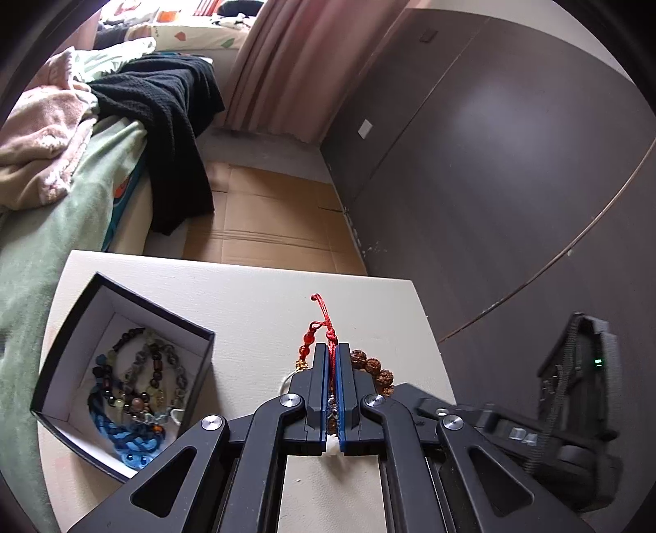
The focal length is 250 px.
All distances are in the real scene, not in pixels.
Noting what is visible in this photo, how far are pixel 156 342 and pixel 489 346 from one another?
0.66m

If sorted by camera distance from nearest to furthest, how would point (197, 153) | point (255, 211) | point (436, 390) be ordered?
point (436, 390) < point (197, 153) < point (255, 211)

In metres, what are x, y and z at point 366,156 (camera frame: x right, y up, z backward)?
(0.166, 0.587, -1.041)

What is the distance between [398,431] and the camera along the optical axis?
65 mm

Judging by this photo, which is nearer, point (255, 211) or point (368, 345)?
point (368, 345)

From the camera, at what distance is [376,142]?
0.98 m

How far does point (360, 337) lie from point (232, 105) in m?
1.39

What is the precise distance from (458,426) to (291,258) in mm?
846

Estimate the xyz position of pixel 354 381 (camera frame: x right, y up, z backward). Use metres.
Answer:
(0.009, -0.037, -0.090)

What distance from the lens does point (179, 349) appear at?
171mm

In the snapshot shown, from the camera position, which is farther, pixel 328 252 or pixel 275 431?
pixel 328 252

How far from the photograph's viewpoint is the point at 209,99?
27.31 inches

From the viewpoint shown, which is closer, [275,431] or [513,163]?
[275,431]

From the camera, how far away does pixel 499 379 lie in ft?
1.60

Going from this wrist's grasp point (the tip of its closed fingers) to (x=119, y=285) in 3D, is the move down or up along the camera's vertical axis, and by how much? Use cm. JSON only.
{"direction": "up", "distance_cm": 3.5}

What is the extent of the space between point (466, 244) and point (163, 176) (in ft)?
2.68

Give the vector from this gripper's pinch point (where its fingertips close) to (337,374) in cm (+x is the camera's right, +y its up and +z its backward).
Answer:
(0.3, -0.1, 3.5)

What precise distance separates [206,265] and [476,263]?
620 millimetres

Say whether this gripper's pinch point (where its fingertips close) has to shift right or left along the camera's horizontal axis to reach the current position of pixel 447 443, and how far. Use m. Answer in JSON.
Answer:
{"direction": "right", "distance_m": 0.034}

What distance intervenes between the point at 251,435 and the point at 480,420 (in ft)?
0.33

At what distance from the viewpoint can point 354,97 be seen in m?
1.14

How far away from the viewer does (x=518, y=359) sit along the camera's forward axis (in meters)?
0.45

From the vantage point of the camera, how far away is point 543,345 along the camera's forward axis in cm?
39.8

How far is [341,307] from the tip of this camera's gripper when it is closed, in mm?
141

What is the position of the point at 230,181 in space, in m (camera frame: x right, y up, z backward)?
(-0.431, 0.446, -0.969)

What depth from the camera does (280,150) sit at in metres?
1.29

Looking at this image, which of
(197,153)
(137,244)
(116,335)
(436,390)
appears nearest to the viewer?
(116,335)
